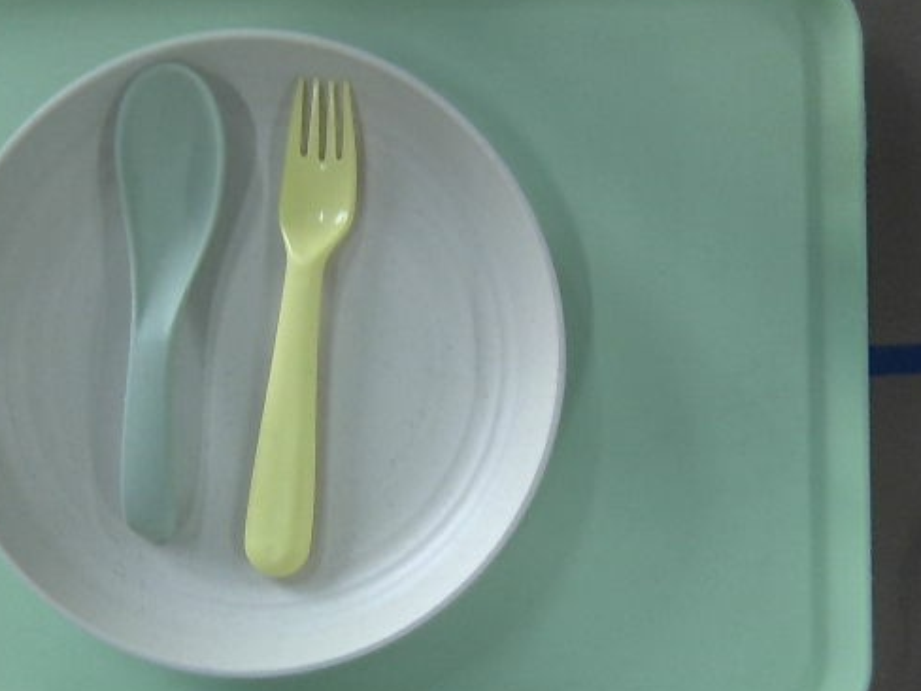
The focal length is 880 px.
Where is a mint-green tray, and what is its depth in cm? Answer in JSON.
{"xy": [674, 603], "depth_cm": 29.3}
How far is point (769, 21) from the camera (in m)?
0.294
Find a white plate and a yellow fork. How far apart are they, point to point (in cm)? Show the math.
White plate: at (442, 316), depth ≈ 29.3 cm
Yellow fork: at (318, 206), depth ≈ 28.7 cm
Difference across the image ≈ 5.4 cm
Depth difference = 29.3 - 28.7 = 0.6 cm
Straight-line distance = √(difference across the image² + depth difference²) = √(5.4² + 0.6²) = 5.4 cm
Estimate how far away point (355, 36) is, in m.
0.298
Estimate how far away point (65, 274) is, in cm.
29.1
